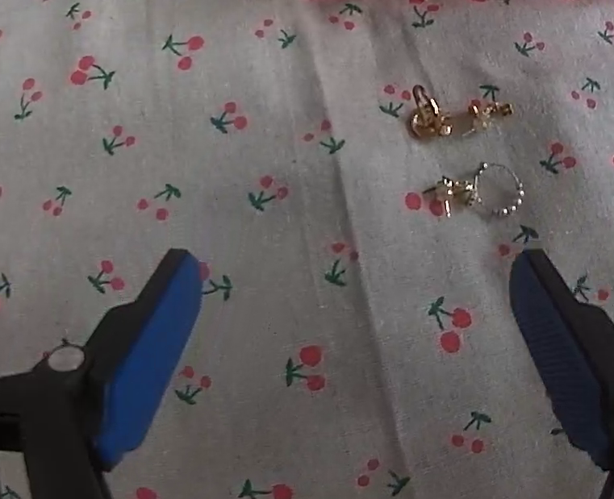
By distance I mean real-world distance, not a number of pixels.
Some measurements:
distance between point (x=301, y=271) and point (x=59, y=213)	85 millimeters
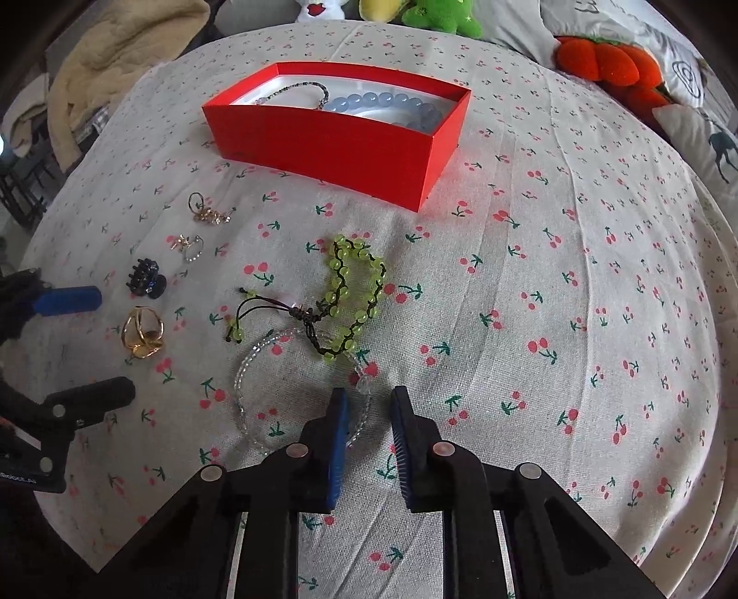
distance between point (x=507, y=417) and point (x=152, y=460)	174 millimeters
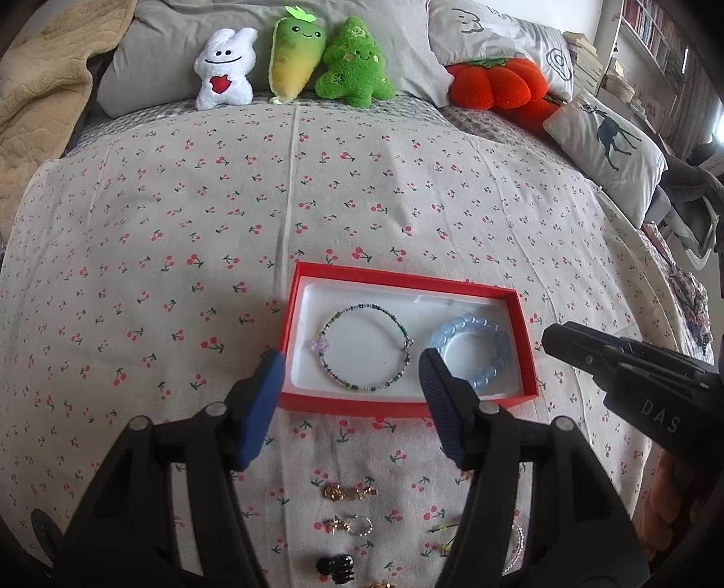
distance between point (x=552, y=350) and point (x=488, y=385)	60 millimeters
